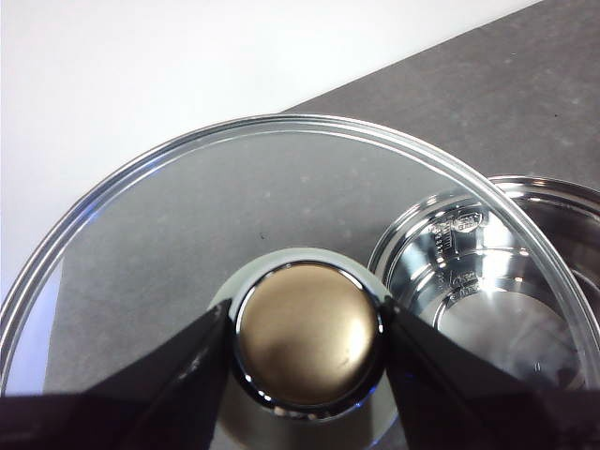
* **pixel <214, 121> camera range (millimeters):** 810
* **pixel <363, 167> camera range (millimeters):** 670
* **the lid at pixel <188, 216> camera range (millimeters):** 719
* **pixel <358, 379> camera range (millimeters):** 105
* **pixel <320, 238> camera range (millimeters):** 605
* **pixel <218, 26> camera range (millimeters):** 690
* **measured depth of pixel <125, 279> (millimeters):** 664
